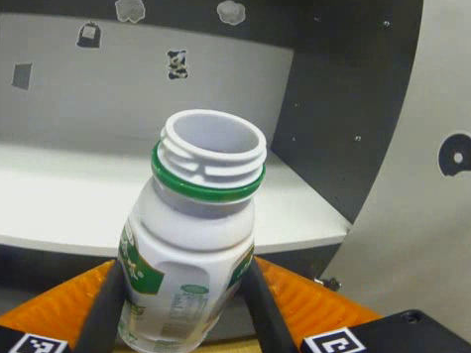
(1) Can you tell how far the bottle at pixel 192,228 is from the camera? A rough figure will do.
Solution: About 10 centimeters
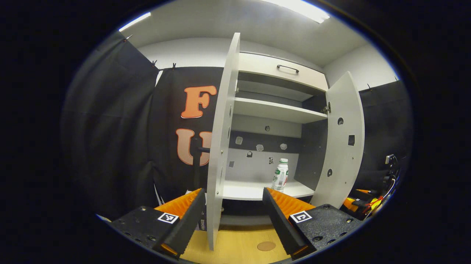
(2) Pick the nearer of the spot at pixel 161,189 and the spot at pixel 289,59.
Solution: The spot at pixel 289,59
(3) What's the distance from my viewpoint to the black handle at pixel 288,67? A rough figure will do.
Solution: About 46 centimeters
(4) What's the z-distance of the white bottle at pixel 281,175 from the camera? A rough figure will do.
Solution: About 45 centimeters
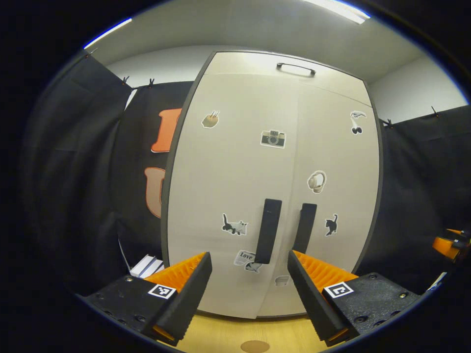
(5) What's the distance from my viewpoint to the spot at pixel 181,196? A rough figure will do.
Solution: About 31 centimeters
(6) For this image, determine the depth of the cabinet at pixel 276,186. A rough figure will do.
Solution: About 30 centimeters
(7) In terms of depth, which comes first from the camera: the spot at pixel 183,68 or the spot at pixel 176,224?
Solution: The spot at pixel 176,224
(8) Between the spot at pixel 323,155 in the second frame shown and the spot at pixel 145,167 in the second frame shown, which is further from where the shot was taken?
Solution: The spot at pixel 145,167 in the second frame shown
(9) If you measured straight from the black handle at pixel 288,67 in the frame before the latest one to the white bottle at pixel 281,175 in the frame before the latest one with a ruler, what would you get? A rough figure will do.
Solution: About 59 centimeters
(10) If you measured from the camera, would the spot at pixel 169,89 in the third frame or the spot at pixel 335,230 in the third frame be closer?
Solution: The spot at pixel 335,230 in the third frame
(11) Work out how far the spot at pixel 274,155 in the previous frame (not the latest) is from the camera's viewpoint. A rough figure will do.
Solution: About 72 centimeters
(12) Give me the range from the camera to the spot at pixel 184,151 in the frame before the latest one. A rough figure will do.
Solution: About 91 centimeters
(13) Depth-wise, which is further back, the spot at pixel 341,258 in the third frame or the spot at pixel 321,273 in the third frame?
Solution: The spot at pixel 341,258 in the third frame
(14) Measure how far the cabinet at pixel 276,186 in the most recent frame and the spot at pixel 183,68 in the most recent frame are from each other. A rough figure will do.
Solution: About 132 centimeters
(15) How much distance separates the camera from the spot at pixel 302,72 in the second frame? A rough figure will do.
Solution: About 47 centimeters
